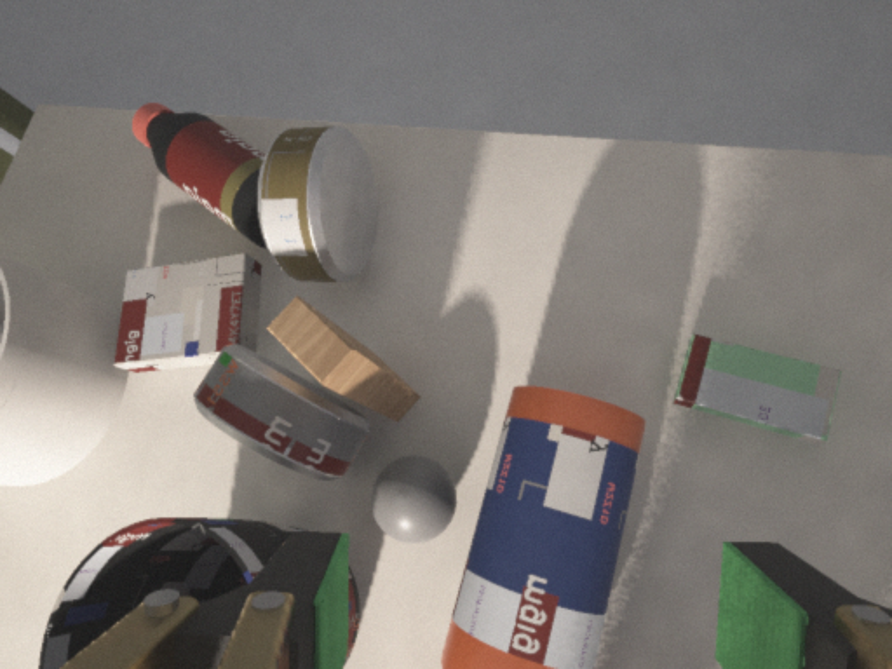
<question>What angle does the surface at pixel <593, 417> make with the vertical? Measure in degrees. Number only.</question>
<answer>73</answer>
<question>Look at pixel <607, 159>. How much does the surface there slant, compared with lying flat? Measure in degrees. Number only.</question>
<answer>0</answer>
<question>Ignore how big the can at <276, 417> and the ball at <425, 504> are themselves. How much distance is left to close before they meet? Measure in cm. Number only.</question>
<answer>1.5</answer>
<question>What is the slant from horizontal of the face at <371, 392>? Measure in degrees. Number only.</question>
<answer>90</answer>
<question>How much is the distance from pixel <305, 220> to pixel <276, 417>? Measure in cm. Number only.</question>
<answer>9.9</answer>
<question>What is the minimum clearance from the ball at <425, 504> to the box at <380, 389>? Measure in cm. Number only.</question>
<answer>2.4</answer>
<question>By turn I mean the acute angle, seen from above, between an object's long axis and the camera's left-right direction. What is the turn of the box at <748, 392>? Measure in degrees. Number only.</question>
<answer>20</answer>
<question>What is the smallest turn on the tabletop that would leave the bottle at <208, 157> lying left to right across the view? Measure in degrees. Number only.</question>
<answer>38</answer>
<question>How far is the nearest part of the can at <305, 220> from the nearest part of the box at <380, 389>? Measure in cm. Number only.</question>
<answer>3.5</answer>
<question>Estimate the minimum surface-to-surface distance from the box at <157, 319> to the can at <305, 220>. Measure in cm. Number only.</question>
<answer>4.0</answer>
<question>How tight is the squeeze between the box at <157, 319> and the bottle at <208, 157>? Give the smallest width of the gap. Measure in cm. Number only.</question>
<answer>0.8</answer>
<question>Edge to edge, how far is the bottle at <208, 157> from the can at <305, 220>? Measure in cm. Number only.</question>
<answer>0.8</answer>
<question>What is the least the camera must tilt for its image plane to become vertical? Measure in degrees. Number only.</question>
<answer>68</answer>
